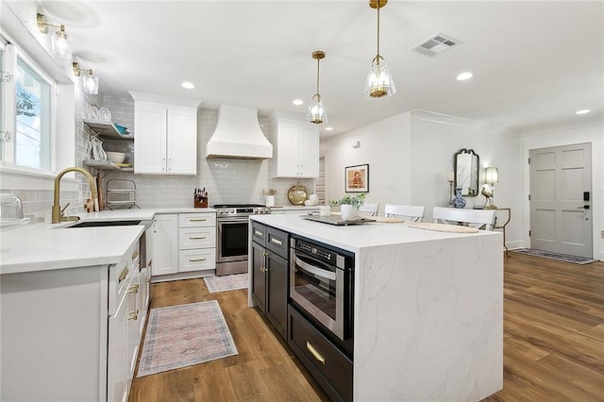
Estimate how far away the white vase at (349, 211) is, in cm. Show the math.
Edges: (340, 212), (358, 212)
True size ≈ 13.1 cm
Size in the image = 358 - 340 = 18 px
Focal length ≈ 290 px
Distance = focal length · true size / size in the image = 290 · 13.1 / 18 = 211.1 cm
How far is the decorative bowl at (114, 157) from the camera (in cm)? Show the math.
Edges: (107, 156), (125, 158)
True size ≈ 24.3 cm
Size in the image = √((125 - 107)² + (158 - 156)²) = 18 px
Distance = focal length · true size / size in the image = 290 · 24.3 / 18 = 391.5 cm
